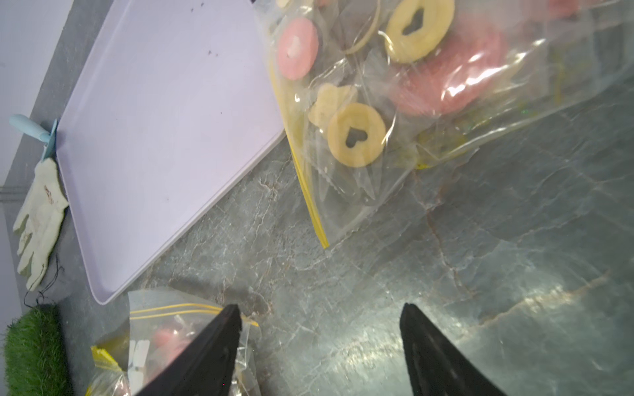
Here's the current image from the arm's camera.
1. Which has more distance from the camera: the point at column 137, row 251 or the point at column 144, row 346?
The point at column 137, row 251.
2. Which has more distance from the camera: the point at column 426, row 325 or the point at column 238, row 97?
The point at column 238, row 97.
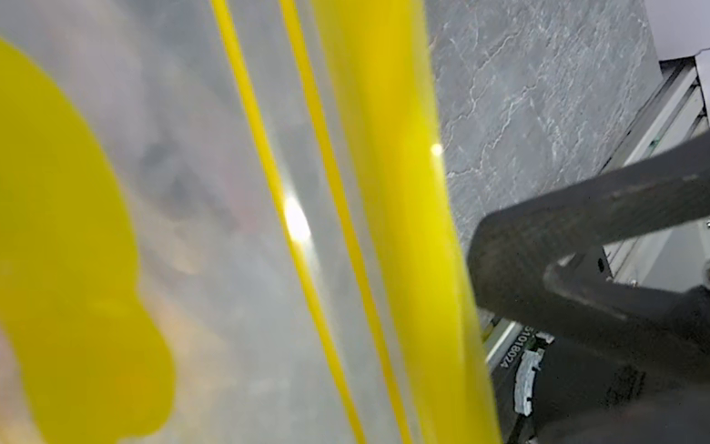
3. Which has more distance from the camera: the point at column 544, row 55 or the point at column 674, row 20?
The point at column 674, row 20.
